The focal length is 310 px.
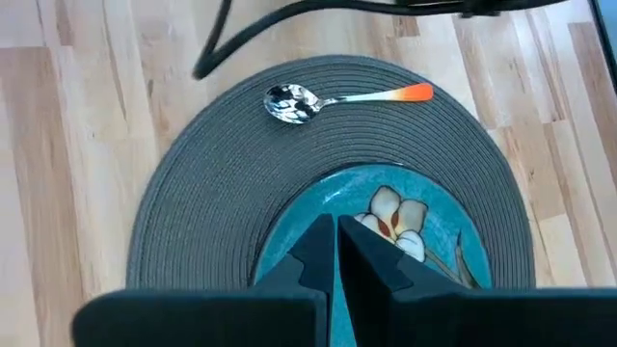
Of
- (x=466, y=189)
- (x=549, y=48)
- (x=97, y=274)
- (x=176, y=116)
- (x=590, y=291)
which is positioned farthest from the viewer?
(x=549, y=48)

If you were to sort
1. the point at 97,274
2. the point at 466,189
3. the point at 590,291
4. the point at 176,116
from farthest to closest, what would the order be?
1. the point at 466,189
2. the point at 176,116
3. the point at 97,274
4. the point at 590,291

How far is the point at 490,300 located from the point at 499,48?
0.401 m

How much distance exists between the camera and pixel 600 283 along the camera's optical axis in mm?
343

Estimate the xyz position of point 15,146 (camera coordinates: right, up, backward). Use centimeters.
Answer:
(-20.0, 2.0, -21.0)

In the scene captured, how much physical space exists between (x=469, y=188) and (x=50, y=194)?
349 millimetres

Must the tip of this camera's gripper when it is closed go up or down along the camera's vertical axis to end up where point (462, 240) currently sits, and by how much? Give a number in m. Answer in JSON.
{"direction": "down", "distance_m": 0.038}

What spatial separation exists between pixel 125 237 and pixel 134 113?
0.092 meters

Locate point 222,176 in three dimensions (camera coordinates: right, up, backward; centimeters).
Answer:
(-6.9, -0.1, -24.4)

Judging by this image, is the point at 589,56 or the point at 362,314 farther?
the point at 589,56

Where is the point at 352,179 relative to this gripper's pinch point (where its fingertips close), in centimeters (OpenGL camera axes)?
(2.4, 1.6, -14.8)

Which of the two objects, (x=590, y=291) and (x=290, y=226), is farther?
(x=290, y=226)

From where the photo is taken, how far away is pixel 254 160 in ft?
0.827

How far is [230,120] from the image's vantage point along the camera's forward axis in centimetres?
25.2

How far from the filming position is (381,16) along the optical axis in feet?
1.015

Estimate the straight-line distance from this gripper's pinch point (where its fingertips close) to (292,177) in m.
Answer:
0.153

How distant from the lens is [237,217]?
0.243 metres

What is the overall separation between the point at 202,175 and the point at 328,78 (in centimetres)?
13.8

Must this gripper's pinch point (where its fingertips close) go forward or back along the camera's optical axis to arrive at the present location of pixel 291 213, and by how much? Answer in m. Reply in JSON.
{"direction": "forward", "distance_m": 0.135}

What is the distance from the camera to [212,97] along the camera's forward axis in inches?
9.92

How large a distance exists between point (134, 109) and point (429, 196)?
249mm

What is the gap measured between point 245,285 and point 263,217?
0.054 meters

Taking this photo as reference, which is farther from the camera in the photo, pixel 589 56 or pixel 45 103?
pixel 589 56

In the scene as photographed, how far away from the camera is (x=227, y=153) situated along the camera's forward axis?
0.810ft

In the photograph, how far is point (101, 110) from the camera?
0.747 feet

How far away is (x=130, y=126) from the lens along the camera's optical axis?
232 millimetres

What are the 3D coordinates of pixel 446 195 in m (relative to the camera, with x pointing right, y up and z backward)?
(0.120, -0.017, -0.273)
